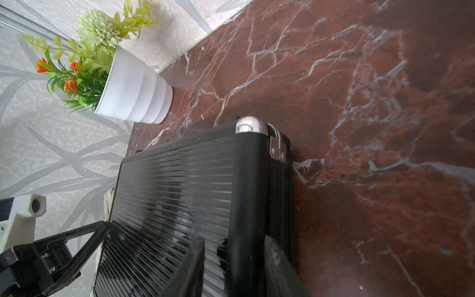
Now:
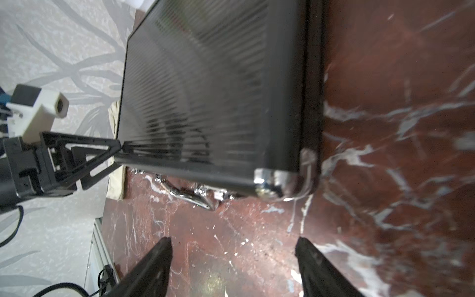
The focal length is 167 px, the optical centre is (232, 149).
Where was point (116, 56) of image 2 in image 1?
[119, 138]
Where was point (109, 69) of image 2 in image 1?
[110, 151]
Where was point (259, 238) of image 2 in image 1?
out of view
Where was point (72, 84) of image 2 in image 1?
[72, 170]
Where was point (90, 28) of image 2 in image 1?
[97, 118]
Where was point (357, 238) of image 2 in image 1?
out of view
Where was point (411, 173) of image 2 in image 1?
out of view
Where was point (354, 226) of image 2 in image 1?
out of view
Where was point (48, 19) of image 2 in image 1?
[58, 118]
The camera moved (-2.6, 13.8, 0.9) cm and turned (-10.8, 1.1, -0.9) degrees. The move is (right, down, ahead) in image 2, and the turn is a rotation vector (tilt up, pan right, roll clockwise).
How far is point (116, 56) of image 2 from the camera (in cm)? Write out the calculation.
Same point in image 1: (119, 138)
Lens distortion: small, but non-square pixels can throw off triangulation
Depth ≈ 55.3 cm
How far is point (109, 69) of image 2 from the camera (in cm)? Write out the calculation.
Same point in image 1: (110, 151)
Lens distortion: small, but non-square pixels can throw off triangulation
Depth ≈ 54.6 cm
